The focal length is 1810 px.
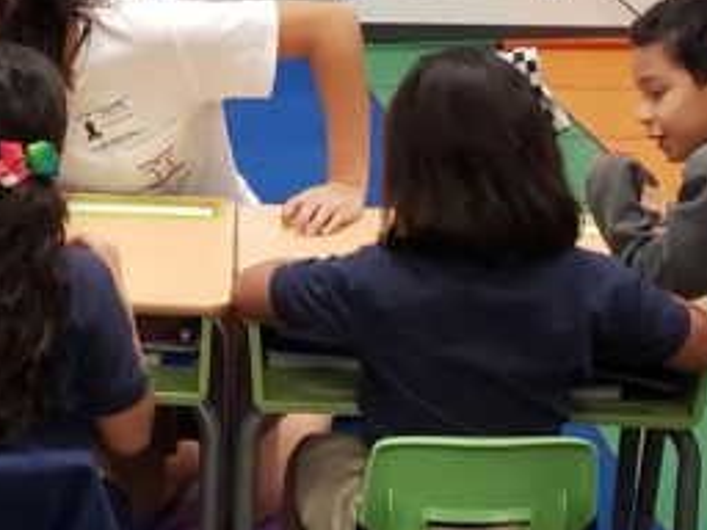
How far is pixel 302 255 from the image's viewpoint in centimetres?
238

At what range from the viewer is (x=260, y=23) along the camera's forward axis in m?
2.63

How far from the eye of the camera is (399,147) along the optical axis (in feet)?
6.72

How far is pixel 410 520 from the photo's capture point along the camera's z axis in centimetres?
205

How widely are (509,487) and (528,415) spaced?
113mm

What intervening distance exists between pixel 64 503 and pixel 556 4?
15.0 feet

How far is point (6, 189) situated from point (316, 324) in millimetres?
402

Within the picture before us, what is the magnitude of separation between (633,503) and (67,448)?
39.1 inches

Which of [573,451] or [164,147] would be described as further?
[164,147]

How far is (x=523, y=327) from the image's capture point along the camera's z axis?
6.82 ft

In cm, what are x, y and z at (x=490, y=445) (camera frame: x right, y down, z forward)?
(15, 19, 201)

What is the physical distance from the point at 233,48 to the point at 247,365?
522 millimetres

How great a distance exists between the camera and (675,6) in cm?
230

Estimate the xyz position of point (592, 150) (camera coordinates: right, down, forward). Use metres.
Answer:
(0.66, -0.33, 5.20)

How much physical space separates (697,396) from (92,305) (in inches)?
30.2

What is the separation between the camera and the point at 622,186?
2388mm

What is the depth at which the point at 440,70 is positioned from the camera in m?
2.04

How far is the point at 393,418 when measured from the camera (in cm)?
214

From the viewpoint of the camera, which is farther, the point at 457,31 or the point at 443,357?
the point at 457,31

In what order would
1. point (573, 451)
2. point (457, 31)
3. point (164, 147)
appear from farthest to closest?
point (457, 31) > point (164, 147) > point (573, 451)

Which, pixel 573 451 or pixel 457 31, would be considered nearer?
pixel 573 451

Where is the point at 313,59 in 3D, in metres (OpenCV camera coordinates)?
(-0.06, -0.31, 2.71)

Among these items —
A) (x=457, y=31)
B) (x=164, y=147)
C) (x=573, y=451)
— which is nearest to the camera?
(x=573, y=451)
